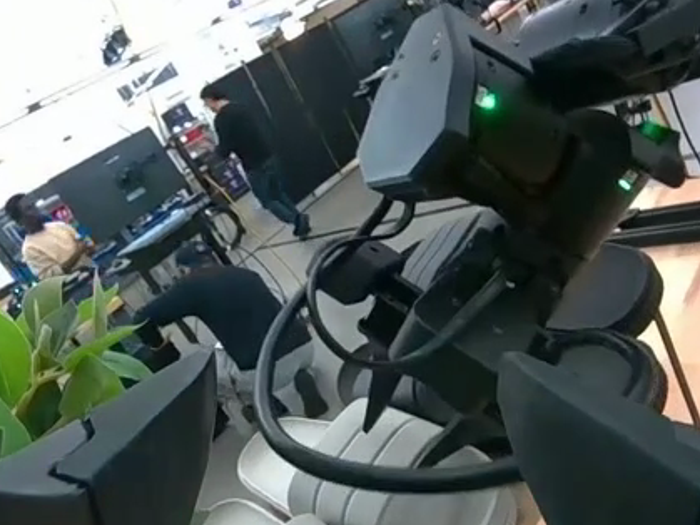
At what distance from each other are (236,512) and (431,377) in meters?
0.245

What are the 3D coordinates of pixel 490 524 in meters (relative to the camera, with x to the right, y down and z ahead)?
(0.074, 0.139, 0.288)

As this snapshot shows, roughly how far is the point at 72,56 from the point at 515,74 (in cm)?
461.5

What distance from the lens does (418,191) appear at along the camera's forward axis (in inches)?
9.00

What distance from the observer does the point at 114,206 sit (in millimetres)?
2932

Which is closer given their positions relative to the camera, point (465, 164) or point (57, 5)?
point (465, 164)

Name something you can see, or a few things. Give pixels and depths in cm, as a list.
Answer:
- grey slides (350, 510): 30.8 cm

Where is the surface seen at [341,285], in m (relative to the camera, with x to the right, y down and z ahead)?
(-0.005, 0.012, 0.298)

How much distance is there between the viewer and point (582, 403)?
0.271 ft

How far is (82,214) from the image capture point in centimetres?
284.1

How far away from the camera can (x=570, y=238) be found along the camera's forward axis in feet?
0.829

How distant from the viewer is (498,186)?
0.232 m

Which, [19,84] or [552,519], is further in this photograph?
[19,84]

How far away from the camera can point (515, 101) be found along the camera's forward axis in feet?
0.724

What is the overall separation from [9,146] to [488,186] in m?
4.374

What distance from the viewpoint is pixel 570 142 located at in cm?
24.0

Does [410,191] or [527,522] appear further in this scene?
[527,522]

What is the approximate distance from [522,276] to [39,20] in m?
4.682
